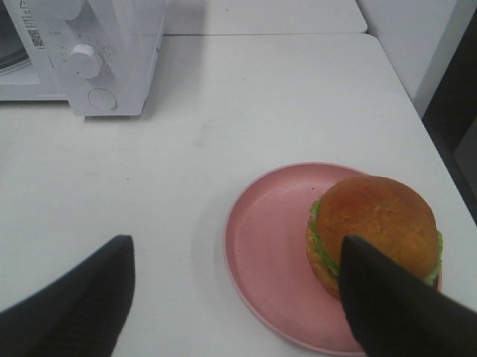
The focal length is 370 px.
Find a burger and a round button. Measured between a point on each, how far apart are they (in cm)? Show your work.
Burger: at (376, 208), depth: about 30.3 cm
Round button: at (101, 98), depth: about 49.8 cm
Offset in the image plane: about 31.9 cm
Depth offset = 49.8 - 30.3 = 19.5 cm
Total distance = sqrt(offset in the image plane^2 + depth offset^2) = sqrt(31.9^2 + 19.5^2) = 37.4 cm
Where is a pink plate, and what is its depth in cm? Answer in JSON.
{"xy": [272, 277], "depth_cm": 36.7}
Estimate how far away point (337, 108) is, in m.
0.558
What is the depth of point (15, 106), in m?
0.558
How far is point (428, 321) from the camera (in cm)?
7.3
